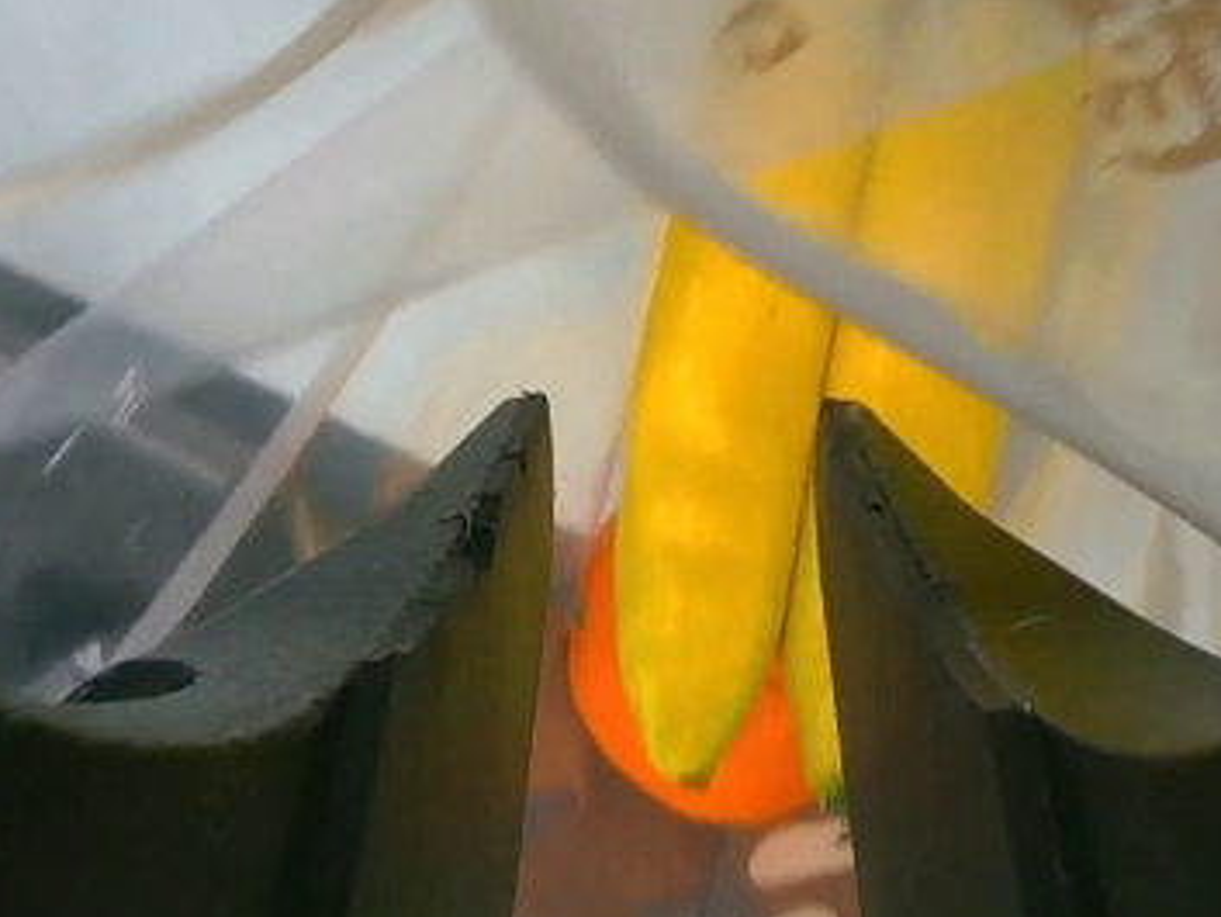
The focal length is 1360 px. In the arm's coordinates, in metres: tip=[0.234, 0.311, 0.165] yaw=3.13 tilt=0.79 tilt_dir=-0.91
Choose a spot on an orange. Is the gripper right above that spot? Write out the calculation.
Orange: at (759, 769)
Spot straight below the gripper: (1080, 183)
Offset right in the image ~ -0.040 m
Offset up in the image ~ -0.113 m
Image right, in the arm's axes = (cos(yaw), sin(yaw)) = (cos(3.13), sin(3.13)) = (-1.000, 0.012)
Image up, in the arm's axes = (-sin(yaw), cos(yaw)) = (-0.012, -1.000)
Move = offset right * image right + offset up * image up = -0.040 * (-1.000, 0.012) + (-0.113) * (-0.012, -1.000) = (0.041, 0.113) m
Goal = tip + move = (0.234, 0.311) + (0.041, 0.113) = (0.275, 0.424) m
Length of the move = sqrt(0.041**2 + 0.113**2) = 0.120 m
Lined up (within 0.02 m)? 0.120 >= 0.02, so no
